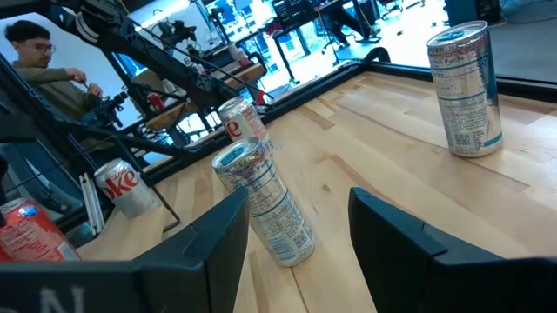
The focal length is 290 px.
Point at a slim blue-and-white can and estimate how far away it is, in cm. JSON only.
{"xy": [265, 204], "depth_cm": 26.0}
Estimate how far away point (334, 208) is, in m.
0.351
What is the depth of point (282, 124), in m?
0.675
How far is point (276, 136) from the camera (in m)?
0.633
